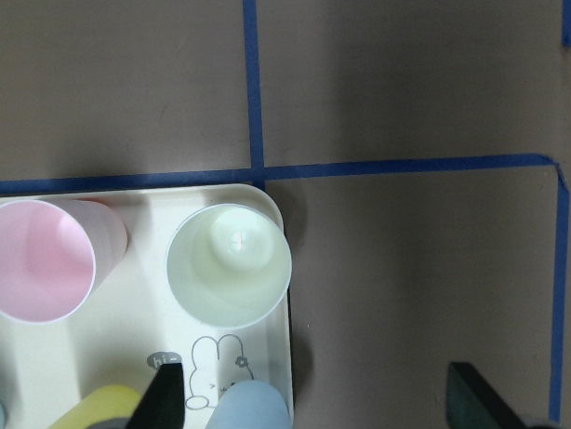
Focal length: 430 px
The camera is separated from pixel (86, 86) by 32.5 cm.
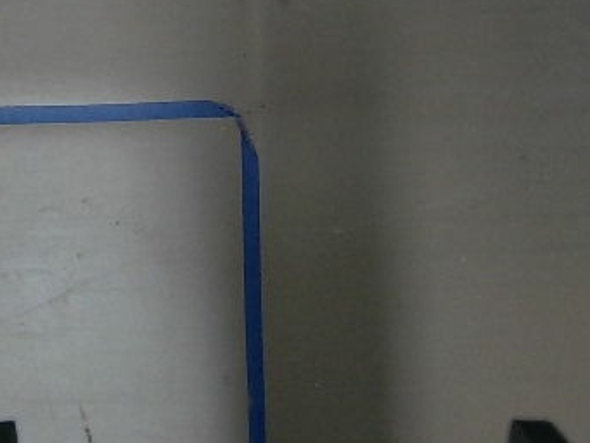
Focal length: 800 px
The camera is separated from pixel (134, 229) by 46.2 cm.
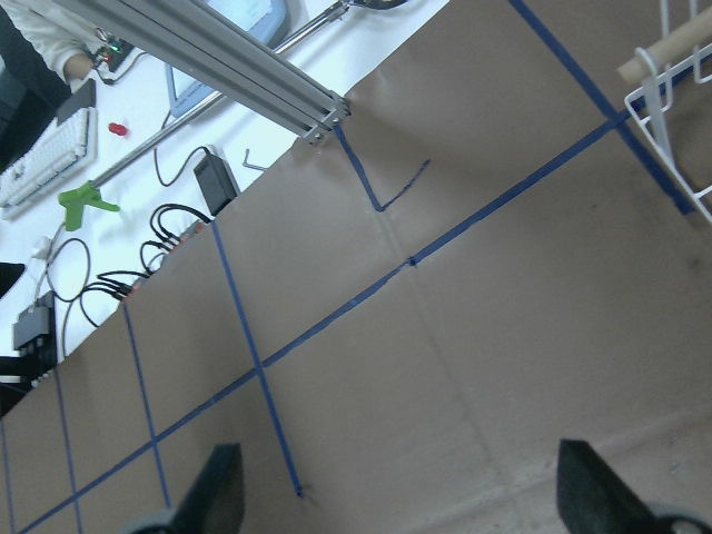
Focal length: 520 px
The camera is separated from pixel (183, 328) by 76.1 cm.
